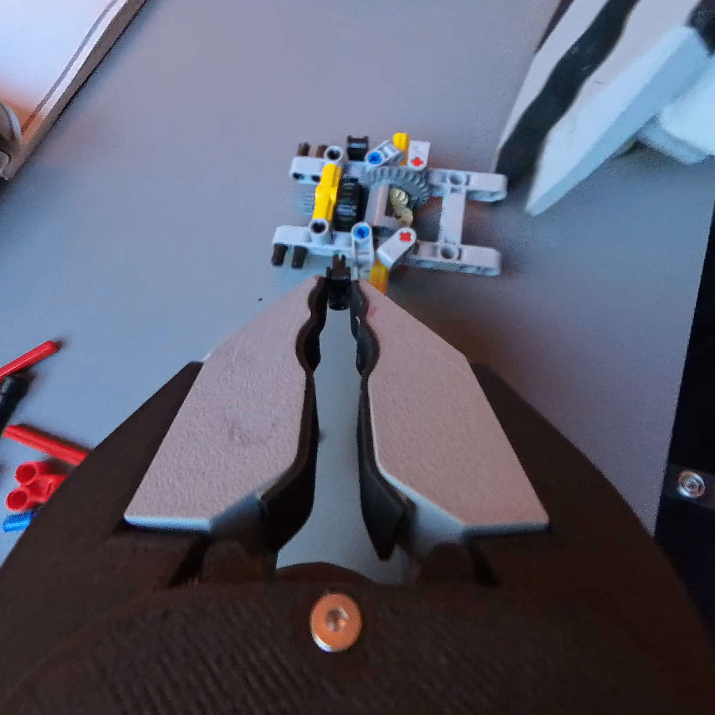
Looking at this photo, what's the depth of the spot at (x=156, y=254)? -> 6.7 in
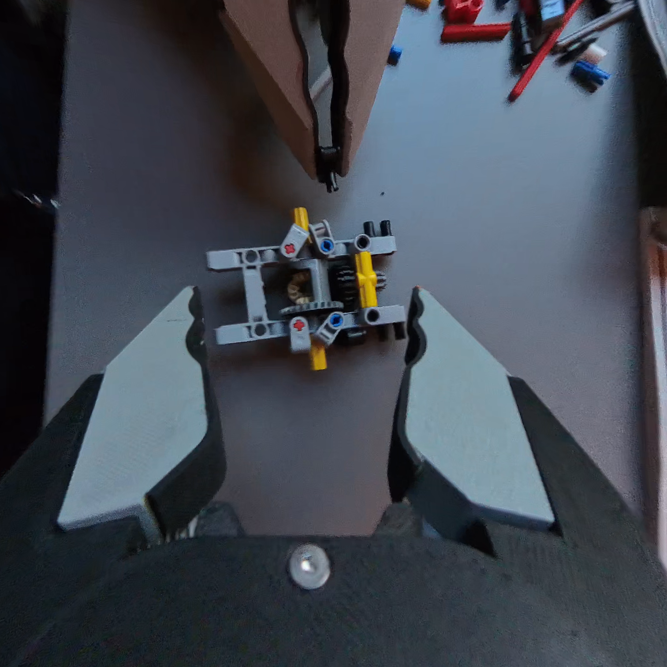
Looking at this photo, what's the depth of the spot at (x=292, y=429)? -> 6.9 in
